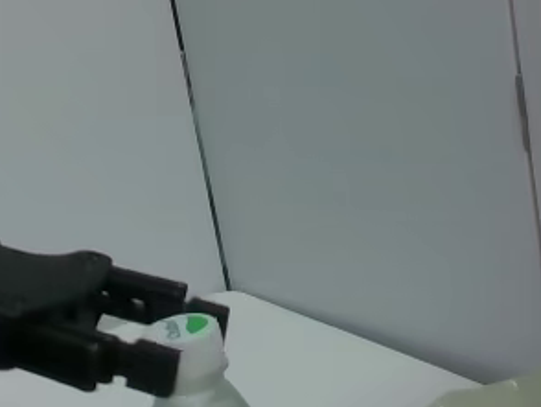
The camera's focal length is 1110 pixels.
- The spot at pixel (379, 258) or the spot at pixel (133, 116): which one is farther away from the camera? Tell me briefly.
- It's the spot at pixel (133, 116).
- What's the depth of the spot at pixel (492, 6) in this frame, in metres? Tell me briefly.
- It's about 0.678 m away.
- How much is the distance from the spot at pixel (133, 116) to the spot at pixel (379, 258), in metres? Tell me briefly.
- 0.282 m
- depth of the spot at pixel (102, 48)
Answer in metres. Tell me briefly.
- 0.976 m from the camera.
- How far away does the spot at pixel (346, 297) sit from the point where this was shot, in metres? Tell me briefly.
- Looks like 0.902 m.
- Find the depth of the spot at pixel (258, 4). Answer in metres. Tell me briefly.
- 0.888 m from the camera.
